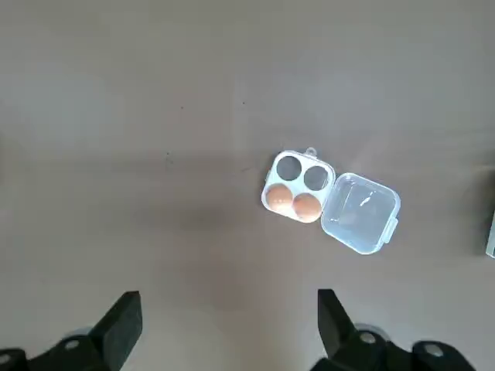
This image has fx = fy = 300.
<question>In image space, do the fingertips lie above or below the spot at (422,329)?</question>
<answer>above</answer>
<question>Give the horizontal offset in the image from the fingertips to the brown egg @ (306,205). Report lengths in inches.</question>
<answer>right by 3.8 in</answer>
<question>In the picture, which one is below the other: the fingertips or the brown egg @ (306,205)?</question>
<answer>the fingertips</answer>
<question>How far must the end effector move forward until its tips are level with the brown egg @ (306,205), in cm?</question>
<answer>30.1 cm</answer>
